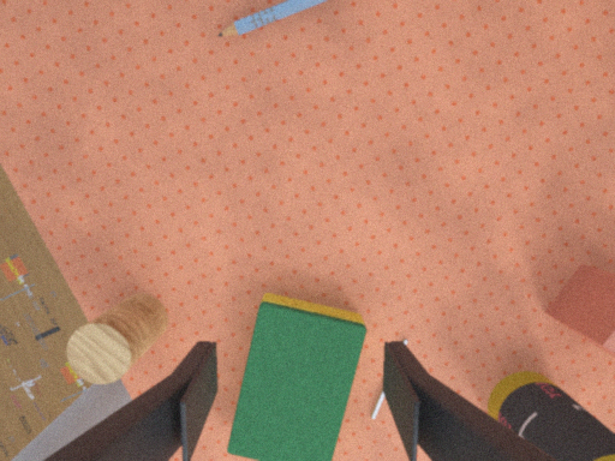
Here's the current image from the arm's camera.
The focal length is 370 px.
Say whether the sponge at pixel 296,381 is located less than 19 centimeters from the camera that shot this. No
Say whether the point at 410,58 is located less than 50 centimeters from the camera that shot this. Yes
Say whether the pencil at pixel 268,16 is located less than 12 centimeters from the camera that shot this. No
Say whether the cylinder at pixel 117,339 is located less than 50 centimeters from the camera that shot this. Yes
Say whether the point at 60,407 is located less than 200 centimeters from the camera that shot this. Yes
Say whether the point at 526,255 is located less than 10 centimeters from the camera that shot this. No
